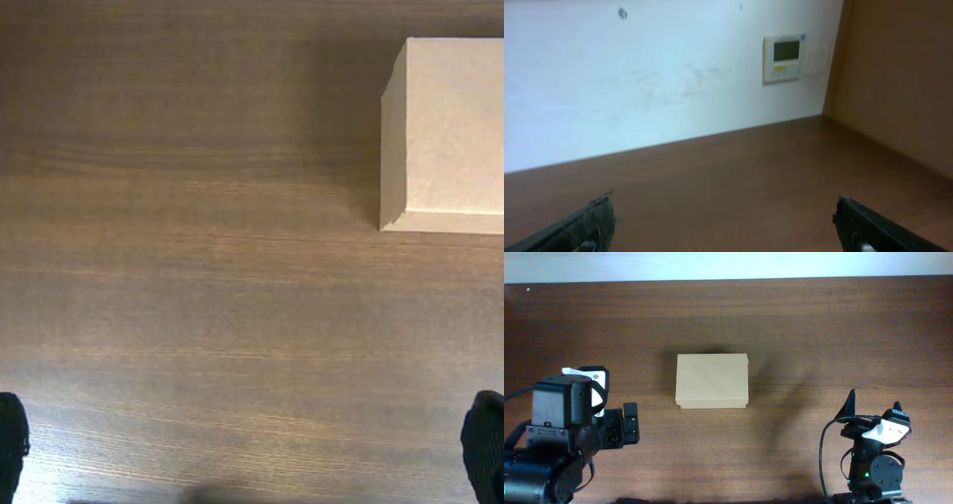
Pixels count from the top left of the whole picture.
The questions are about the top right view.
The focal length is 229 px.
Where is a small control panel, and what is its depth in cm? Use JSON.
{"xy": [786, 57], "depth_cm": 64.8}
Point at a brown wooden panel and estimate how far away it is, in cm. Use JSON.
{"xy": [897, 69], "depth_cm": 53.6}
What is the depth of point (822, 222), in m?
0.37
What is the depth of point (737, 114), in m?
0.68
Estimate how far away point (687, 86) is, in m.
0.60
